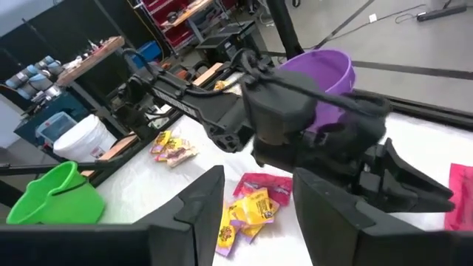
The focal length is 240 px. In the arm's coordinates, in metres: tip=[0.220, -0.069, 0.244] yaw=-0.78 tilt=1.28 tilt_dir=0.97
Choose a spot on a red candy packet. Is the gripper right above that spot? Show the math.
Red candy packet: at (253, 181)
Going straight down, the gripper lands: below the image
Error right in the image ≈ -0.117 m
Error up in the image ≈ 0.212 m
Image right, in the arm's axes = (cos(yaw), sin(yaw)) = (cos(-0.78), sin(-0.78)) = (0.711, -0.703)
Image up, in the arm's axes = (-sin(yaw), cos(yaw)) = (0.703, 0.711)
Move = error right · image right + error up · image up = -0.117 · (0.711, -0.703) + 0.212 · (0.703, 0.711) = (0.066, 0.233) m
Goal = tip + move = (0.220, -0.069) + (0.066, 0.233) = (0.286, 0.164) m
Distance to move = √(0.066² + 0.233²) = 0.242 m
Lined up (within 0.02 m)? 0.242 ≥ 0.02, so no
